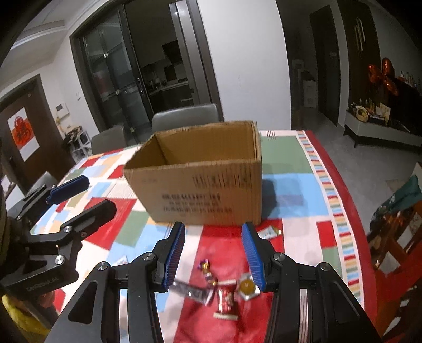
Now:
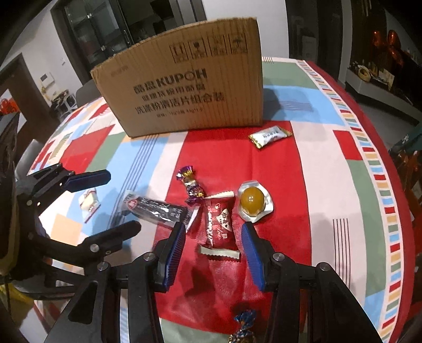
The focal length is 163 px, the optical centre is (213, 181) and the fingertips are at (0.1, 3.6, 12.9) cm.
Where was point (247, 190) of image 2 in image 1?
[244, 280]
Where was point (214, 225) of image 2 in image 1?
[223, 302]
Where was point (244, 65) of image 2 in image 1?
[248, 194]
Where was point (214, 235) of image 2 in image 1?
[222, 307]
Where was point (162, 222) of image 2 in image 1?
[188, 296]
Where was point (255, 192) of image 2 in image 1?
[249, 282]
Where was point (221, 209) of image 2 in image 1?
[227, 292]
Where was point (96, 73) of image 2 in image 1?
[127, 175]
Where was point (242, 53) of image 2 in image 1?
[247, 187]
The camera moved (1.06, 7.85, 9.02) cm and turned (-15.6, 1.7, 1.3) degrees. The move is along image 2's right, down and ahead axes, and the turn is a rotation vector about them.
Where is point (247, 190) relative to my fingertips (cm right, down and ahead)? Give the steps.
In image 1: (244, 280)
Lens distortion: too large to triangulate
Depth by eye ≈ 15.5 cm
Right of the camera = (x − centre x) × depth ÷ focal length = (247 − 213) × 15.5 ÷ 163 = 3.2 cm
Down from the camera = (y − centre y) × depth ÷ focal length = (190 − 181) × 15.5 ÷ 163 = 0.9 cm
Offset = (right, down, depth) − fingertips = (3.2, 0.9, 15.5) − (0.1, 3.6, 12.9) = (3.1, -2.7, 2.6) cm
Between the fingers? no
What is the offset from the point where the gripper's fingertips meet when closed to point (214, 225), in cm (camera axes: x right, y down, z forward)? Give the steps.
In image 1: (223, 302)
Lens distortion: too large to triangulate
Depth by eye ≈ 13.7 cm
Right of the camera = (x − centre x) × depth ÷ focal length = (214 − 213) × 13.7 ÷ 163 = 0.1 cm
Down from the camera = (y − centre y) × depth ÷ focal length = (225 − 181) × 13.7 ÷ 163 = 3.7 cm
Offset = (right, down, depth) − fingertips = (0.1, 3.7, 13.7) − (0.1, 3.6, 12.9) = (0.0, 0.1, 0.8) cm
Between the fingers? maybe
